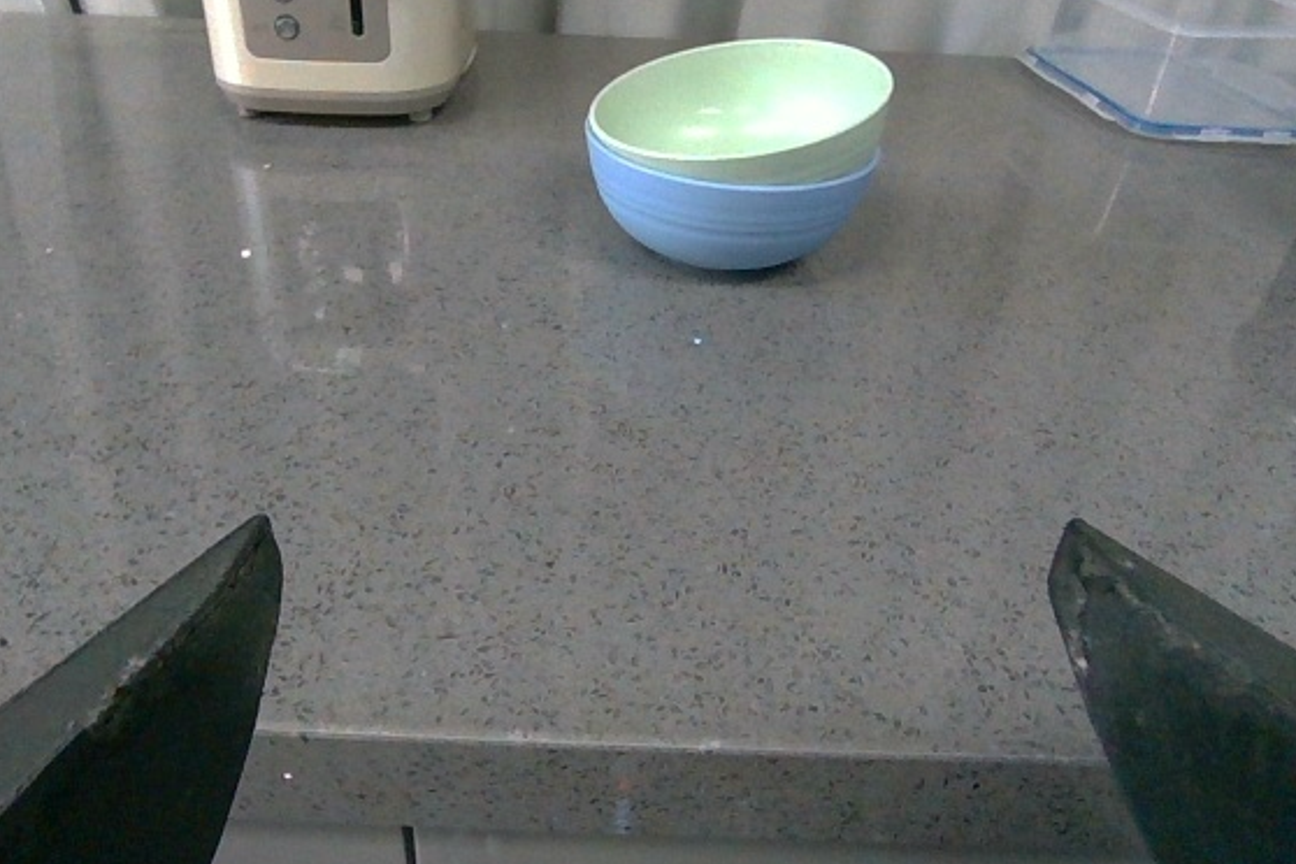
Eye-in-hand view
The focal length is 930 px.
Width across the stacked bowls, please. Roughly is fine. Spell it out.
One hundred twenty-six millimetres.
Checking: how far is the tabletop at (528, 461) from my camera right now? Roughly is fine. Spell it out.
Three hundred nine millimetres.
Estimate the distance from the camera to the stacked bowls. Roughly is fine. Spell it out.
Three hundred seventy millimetres.
